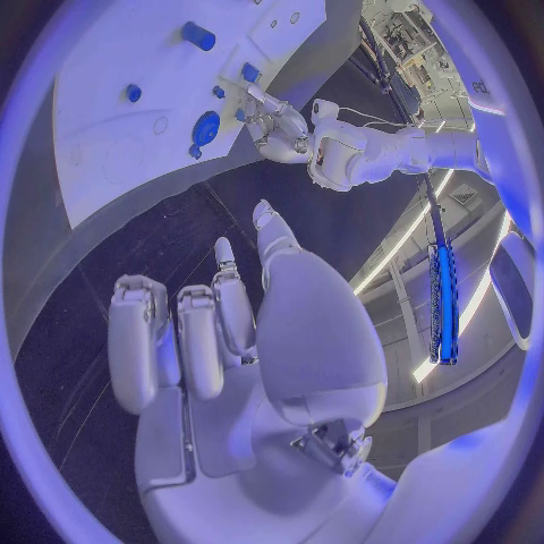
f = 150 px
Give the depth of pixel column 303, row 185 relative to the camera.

Around 96.6 centimetres

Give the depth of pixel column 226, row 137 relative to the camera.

Around 31.5 centimetres

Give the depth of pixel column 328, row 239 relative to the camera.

Around 111.5 centimetres

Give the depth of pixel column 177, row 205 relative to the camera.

Around 66.5 centimetres

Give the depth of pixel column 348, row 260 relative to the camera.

Around 116.5 centimetres

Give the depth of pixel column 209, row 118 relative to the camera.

Around 20.3 centimetres

